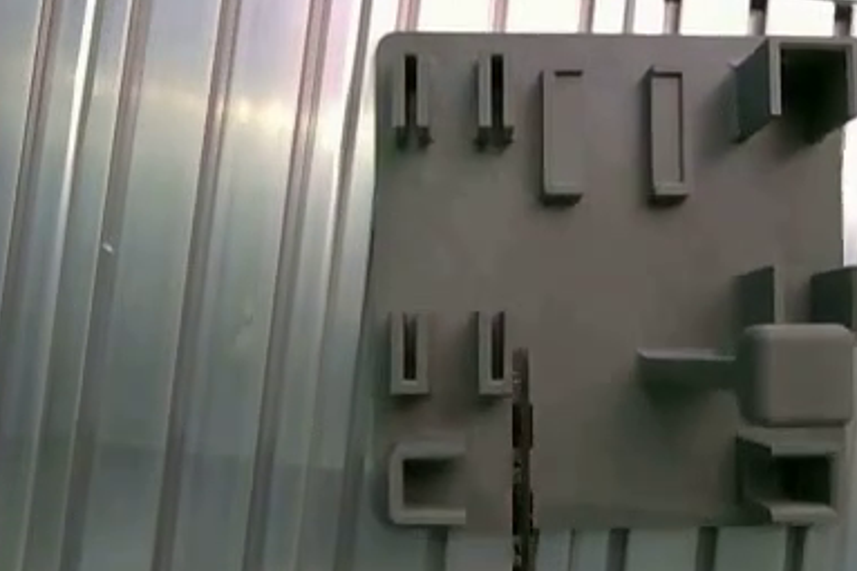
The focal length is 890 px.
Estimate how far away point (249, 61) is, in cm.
39.3
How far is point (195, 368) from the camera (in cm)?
38.8
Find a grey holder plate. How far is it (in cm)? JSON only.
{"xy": [609, 204], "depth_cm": 38.9}
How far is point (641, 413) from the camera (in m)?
0.39
